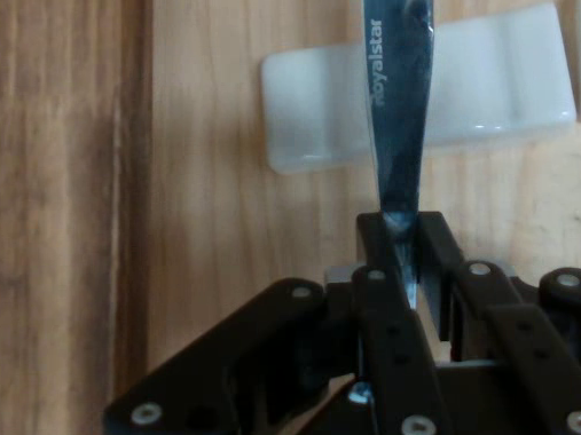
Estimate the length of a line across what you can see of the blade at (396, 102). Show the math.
True size: about 1.5 cm
Opposite edges: (370, 103), (428, 101)
Apparent size = sqrt((428 - 370)^2 + (103 - 101)^2) = 58 px
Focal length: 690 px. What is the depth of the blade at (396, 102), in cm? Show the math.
Distance = focal length * true size / apparent size = 690 * 1.5 / 58 = 17.8 cm
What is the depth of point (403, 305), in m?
0.131
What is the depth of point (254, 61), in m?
0.265
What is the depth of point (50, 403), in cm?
16.1
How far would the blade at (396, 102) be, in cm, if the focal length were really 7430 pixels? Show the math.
Distance = focal length * true size / apparent size = 7430 * 1.5 / 58 = 192.2 cm
